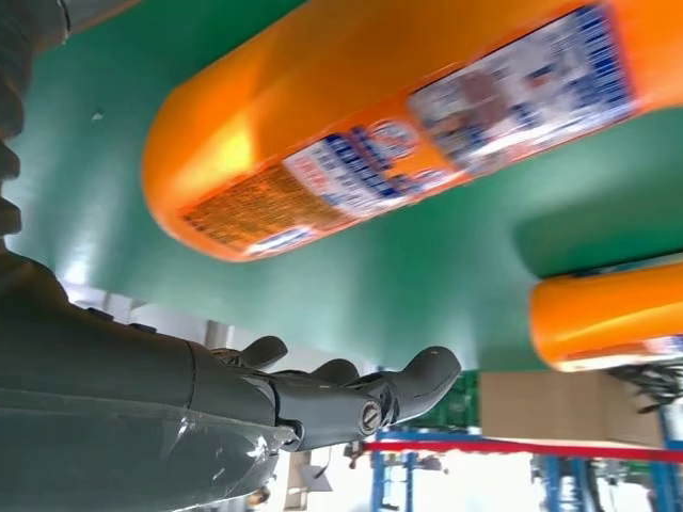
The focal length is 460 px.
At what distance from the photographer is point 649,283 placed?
1.064 ft

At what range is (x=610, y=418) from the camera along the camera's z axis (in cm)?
68.3

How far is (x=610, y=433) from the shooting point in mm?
678

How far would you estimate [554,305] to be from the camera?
1.192ft

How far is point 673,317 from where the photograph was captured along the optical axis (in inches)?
12.17

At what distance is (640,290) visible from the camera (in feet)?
1.069

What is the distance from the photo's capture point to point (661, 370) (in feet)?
2.210

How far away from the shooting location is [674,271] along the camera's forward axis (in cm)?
31.6
